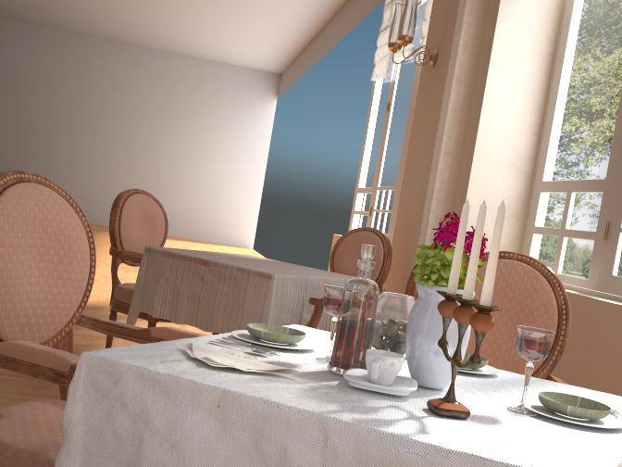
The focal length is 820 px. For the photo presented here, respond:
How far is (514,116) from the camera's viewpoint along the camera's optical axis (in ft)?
14.1

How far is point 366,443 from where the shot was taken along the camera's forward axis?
1.05 meters

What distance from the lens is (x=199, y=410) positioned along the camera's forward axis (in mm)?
1159

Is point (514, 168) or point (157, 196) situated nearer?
point (514, 168)

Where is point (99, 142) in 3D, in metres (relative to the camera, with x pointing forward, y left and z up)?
(18.12, 4.60, 1.98)

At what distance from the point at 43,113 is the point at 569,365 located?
53.7 feet

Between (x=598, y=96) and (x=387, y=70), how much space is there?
4.18 metres

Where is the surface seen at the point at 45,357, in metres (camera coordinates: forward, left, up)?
(1.46, 0.47, -0.22)

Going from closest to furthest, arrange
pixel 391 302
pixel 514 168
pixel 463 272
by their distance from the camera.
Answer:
pixel 463 272, pixel 391 302, pixel 514 168

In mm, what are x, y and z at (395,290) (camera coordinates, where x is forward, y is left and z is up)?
(4764, -495, -332)

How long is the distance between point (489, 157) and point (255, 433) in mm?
3401

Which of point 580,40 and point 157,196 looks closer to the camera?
point 580,40

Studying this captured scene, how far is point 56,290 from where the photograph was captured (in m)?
1.85

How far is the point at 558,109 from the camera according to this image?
420cm

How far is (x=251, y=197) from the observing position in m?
18.7

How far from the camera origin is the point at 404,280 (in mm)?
4614

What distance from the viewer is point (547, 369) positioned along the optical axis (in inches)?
85.8

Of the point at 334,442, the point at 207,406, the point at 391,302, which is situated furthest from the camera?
the point at 391,302

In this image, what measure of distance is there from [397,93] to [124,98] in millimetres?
11784

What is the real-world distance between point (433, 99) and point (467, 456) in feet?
12.5

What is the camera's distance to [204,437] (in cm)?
115

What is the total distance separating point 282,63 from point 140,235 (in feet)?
43.9

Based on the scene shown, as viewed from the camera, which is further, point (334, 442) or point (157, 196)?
point (157, 196)
